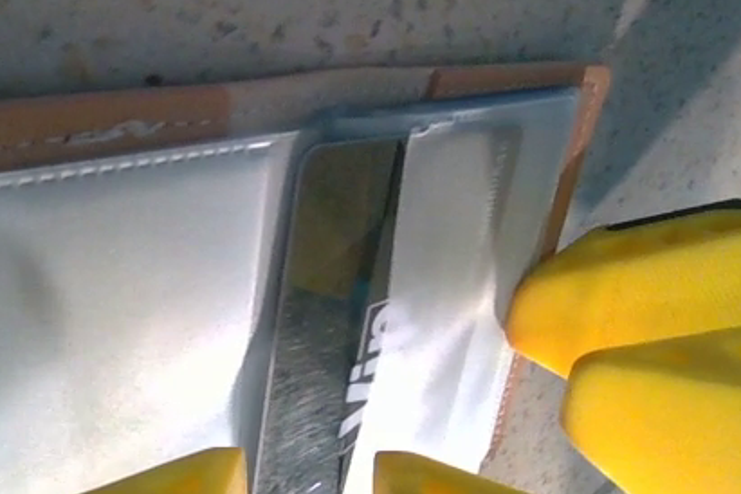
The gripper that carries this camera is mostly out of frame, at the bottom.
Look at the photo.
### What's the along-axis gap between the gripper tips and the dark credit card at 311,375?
2.2 centimetres in the pointing direction.

